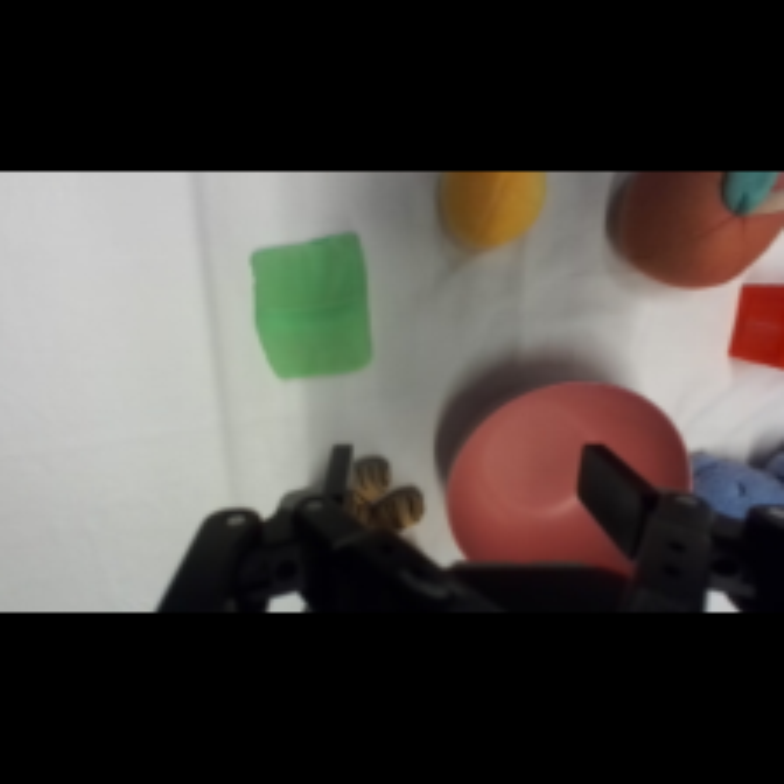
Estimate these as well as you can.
Would a gripper starting at the right edge of the image have less or more risk of hitting the red-orange fruit @ (691, 229) than one at the left edge?
more
Would a left-to-right scan of this photo reach the green triangle before the red-orange fruit @ (691, 229)?
yes
If you pull the pink bowl @ (558, 474) toward the centre of the photo, on which side of it are you, right or left?
left
Which side of the image is free of the pink bowl @ (558, 474), left or right?
left
